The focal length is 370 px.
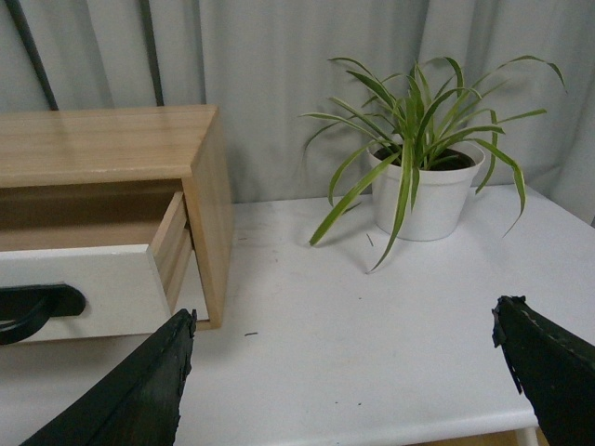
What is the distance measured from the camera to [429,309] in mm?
467

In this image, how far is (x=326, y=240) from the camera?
24.04 inches

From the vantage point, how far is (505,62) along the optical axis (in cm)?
59.9

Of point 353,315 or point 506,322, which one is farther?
point 353,315

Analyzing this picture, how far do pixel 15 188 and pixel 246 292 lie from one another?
0.930 feet

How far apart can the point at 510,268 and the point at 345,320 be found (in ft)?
0.878

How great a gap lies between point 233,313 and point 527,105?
1.990ft

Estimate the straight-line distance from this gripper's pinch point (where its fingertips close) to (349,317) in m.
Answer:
0.377

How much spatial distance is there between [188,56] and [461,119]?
1.451 feet

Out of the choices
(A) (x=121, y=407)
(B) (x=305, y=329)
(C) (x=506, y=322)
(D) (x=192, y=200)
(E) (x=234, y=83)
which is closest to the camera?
(A) (x=121, y=407)

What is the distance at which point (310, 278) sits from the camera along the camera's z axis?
528 millimetres

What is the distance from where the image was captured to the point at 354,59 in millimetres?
597

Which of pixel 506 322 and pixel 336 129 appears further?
pixel 336 129

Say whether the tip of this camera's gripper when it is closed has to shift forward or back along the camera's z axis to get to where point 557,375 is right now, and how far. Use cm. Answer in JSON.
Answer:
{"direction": "back", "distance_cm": 2.3}

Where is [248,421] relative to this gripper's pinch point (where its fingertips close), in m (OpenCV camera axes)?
(-0.054, 0.161, 0.247)

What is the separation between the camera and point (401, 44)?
1.959 feet

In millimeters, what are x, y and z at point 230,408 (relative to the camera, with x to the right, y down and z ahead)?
(-66, 177, 360)

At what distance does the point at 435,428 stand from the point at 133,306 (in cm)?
28.6

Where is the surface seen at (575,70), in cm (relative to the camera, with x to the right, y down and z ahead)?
(46.6, -26.5, 61.8)

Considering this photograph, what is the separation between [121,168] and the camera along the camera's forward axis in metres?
0.336

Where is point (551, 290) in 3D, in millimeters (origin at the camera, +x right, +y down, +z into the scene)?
(339, 84, 490)

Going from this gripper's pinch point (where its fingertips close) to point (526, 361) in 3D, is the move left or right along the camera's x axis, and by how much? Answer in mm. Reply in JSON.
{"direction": "right", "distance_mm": 46}

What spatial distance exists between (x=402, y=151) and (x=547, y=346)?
0.468 meters

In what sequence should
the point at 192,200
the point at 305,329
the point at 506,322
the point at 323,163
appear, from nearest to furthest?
the point at 506,322 → the point at 192,200 → the point at 305,329 → the point at 323,163

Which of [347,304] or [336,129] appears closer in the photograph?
[347,304]

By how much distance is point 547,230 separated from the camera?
24.16 inches

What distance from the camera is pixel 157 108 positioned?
1.771ft
